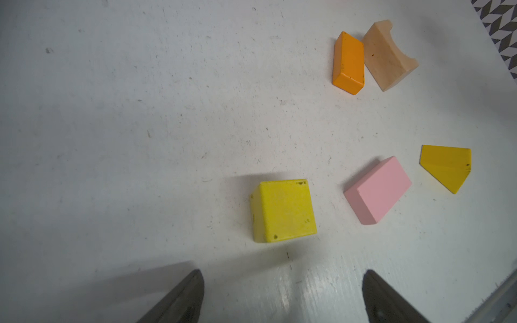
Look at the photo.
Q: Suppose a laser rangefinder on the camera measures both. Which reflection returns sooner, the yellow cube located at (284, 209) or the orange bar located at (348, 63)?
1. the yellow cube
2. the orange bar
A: 1
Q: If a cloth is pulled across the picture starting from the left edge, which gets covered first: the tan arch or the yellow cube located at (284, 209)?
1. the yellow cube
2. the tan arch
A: 1
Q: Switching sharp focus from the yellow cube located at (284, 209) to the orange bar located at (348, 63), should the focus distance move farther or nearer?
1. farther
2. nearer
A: 1
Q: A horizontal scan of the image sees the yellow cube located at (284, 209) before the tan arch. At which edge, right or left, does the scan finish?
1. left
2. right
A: 2
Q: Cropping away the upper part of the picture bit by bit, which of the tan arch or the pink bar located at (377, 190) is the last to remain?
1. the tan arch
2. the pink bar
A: 2
